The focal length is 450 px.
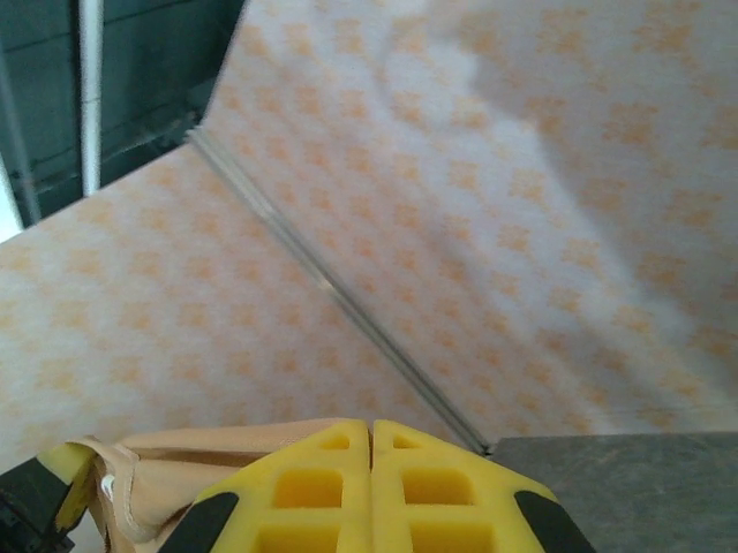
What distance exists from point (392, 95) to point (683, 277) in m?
0.444

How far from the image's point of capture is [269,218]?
940 mm

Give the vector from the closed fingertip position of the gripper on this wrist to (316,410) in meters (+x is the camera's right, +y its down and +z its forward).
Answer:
(-0.113, 0.237, 0.794)

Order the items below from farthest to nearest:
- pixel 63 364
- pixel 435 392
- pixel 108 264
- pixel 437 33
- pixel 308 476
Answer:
pixel 435 392, pixel 108 264, pixel 63 364, pixel 437 33, pixel 308 476

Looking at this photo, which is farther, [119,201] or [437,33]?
[119,201]

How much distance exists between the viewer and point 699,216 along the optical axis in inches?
19.64

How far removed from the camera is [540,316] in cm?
72.3

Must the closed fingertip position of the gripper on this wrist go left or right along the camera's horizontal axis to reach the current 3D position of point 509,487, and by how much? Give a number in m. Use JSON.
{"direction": "right", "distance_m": 0.019}

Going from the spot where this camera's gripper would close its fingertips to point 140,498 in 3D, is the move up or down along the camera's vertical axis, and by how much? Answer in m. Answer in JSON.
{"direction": "down", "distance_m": 0.125}

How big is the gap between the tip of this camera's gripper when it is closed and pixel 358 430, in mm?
12

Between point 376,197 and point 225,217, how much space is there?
1.106ft

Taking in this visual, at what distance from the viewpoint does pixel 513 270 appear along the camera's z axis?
0.697m

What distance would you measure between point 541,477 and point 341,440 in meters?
0.875

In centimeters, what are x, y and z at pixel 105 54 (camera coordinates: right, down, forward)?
(-188.0, -152.9, 312.7)

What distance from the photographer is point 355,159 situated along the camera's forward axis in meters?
0.743

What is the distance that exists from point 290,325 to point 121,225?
0.360 metres

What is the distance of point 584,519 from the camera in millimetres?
692

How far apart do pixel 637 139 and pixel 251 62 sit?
0.585m

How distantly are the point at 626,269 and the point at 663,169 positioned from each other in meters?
0.145

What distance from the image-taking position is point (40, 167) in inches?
121.42

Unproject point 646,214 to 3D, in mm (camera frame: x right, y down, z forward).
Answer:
(324, -69, 531)

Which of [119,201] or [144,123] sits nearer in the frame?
[119,201]

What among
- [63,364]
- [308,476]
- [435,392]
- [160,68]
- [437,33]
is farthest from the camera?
[160,68]

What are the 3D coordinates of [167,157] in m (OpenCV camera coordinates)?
(-0.409, -0.230, 0.891)

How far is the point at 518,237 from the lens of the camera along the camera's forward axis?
0.657m

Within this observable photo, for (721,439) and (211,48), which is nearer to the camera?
(721,439)

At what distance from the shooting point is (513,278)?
706mm
